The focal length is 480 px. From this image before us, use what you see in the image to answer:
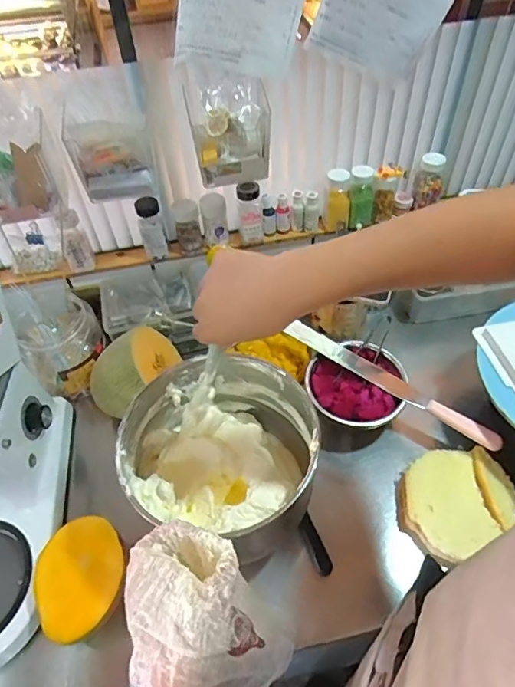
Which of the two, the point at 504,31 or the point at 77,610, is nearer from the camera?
the point at 77,610

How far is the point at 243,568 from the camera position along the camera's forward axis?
1.856 feet

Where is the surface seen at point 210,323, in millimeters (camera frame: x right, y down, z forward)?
(-43, -18, 437)

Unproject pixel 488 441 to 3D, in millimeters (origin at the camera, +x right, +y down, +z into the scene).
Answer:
(326, 138, 673)

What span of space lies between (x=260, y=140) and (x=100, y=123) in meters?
0.219

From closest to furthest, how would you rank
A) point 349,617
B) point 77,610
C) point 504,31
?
point 77,610 < point 349,617 < point 504,31

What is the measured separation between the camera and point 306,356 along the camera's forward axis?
2.749ft

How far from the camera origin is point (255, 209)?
808 mm

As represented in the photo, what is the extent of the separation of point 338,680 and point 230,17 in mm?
1381

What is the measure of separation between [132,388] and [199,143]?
360 millimetres

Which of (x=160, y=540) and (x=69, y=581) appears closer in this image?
(x=160, y=540)

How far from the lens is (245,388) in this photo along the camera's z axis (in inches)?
25.86

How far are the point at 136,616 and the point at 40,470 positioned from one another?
1.330 ft

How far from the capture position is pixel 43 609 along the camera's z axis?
568 mm

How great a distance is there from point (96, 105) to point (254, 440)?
0.496 meters

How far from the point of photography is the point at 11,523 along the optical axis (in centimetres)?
67.3

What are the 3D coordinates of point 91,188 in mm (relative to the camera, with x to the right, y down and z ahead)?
(-239, -223, 687)

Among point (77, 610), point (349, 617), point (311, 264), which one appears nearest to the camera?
point (311, 264)

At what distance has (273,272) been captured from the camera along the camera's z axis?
410 mm

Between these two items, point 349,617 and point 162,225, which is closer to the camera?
point 349,617

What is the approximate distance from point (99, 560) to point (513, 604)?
515 mm

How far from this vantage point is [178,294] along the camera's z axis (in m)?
0.840

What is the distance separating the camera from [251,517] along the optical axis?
0.537 meters
